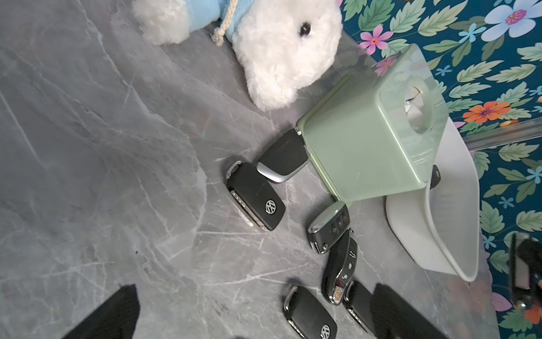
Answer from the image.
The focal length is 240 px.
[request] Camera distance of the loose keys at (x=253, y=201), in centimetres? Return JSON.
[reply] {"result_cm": 22.2}
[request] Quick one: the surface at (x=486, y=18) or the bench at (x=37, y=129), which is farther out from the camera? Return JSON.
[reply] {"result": "surface at (x=486, y=18)"}
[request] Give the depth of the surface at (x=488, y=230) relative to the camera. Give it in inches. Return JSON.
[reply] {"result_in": 26.3}
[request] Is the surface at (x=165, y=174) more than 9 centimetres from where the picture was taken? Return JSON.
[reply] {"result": true}
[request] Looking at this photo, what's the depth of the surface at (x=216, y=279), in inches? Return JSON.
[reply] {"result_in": 8.0}
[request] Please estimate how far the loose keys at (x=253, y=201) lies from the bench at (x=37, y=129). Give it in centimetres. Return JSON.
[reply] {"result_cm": 16.3}
